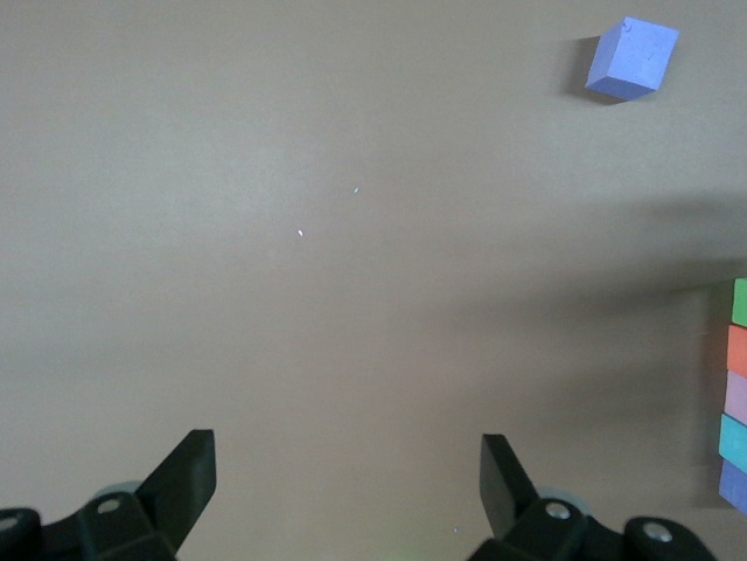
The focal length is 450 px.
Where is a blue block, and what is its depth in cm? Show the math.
Pixel: (634, 52)
Endpoints: (596, 48), (666, 69)
Size in the image = √((666 − 596)² + (69 − 48)²) = 73 px
Actual size ≈ 8.0 cm
Depth = focal length × actual size / size in the image = 450 × 8.0 / 73 = 49.3 cm
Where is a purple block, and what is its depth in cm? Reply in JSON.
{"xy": [730, 476], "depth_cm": 62.2}
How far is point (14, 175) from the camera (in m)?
0.576
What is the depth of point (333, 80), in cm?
55.0
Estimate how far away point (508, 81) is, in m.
0.547
